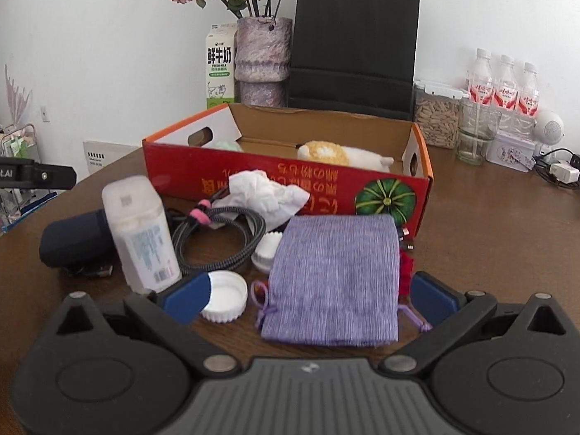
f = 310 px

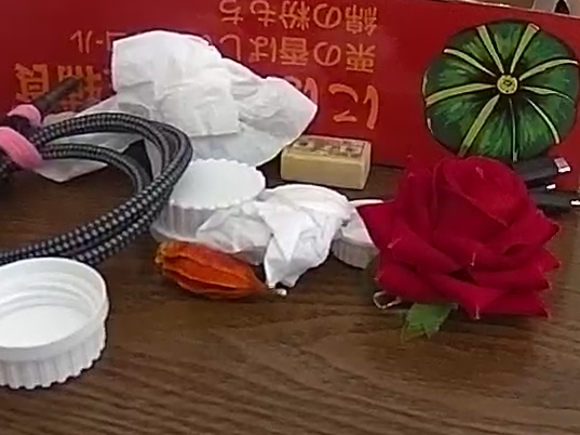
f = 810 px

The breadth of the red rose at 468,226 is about 2 inches.
